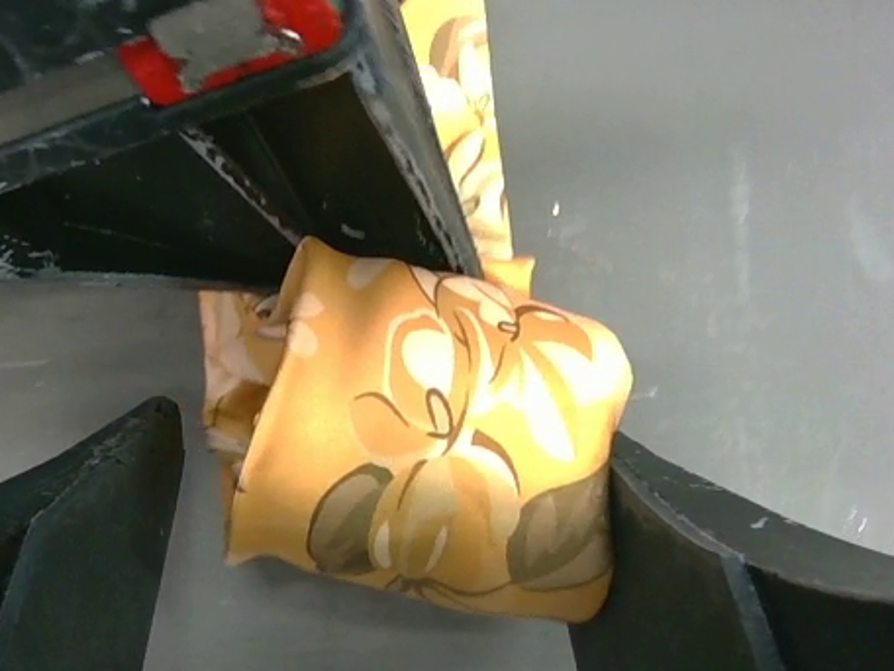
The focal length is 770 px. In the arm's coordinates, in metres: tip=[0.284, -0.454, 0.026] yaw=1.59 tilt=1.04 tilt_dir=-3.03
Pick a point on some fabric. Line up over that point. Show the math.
Fabric: pixel (412, 422)
Going straight down, the gripper lands at: (356, 415)
Error right in the image ≈ 0.015 m
Error up in the image ≈ -0.002 m
Image right, in the arm's axes = (cos(yaw), sin(yaw)) = (cos(1.59), sin(1.59)) = (-0.019, 1.000)
Image up, in the arm's axes = (-sin(yaw), cos(yaw)) = (-1.000, -0.019)
Move = error right × image right + error up × image up = 0.015 × (-0.019, 1.000) + (-0.002) × (-1.000, -0.019) = (0.002, 0.015) m
Target = tip + move = (0.284, -0.454) + (0.002, 0.015) = (0.286, -0.439) m
Length of the move = √(0.002² + 0.015²) = 0.015 m
Lined up before the move (within 0.02 m)? 0.015 < 0.02, so yes
